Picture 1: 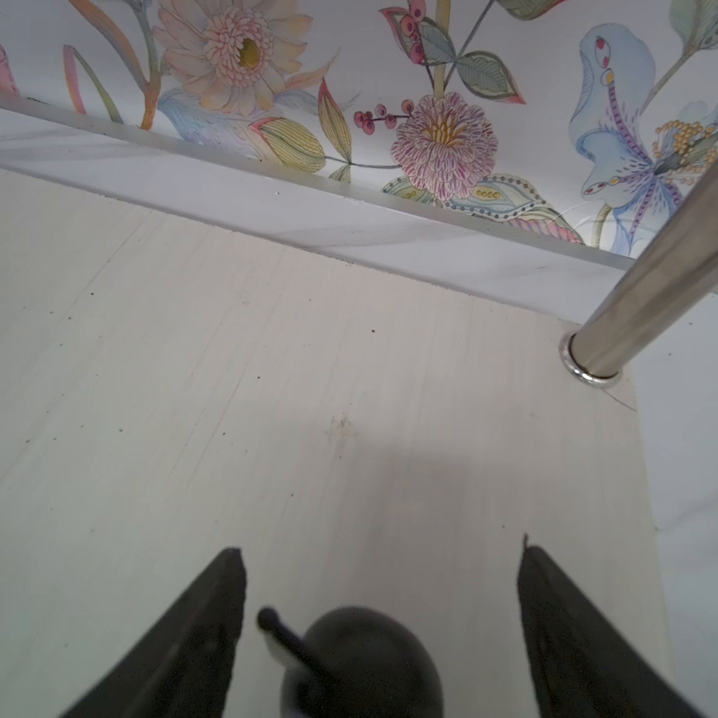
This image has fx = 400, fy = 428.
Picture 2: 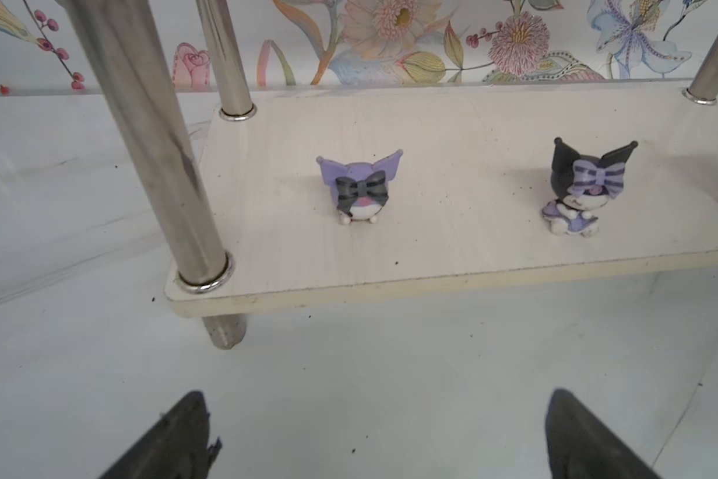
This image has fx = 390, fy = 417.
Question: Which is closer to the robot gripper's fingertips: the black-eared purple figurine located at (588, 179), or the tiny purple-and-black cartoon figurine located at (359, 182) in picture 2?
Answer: the tiny purple-and-black cartoon figurine

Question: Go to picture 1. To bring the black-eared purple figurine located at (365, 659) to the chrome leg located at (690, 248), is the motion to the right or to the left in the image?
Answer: right

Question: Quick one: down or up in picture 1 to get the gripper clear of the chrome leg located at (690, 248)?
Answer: down

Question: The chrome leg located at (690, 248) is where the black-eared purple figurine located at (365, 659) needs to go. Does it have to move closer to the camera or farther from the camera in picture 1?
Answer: farther

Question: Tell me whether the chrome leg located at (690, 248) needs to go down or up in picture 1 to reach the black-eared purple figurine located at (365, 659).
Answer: down

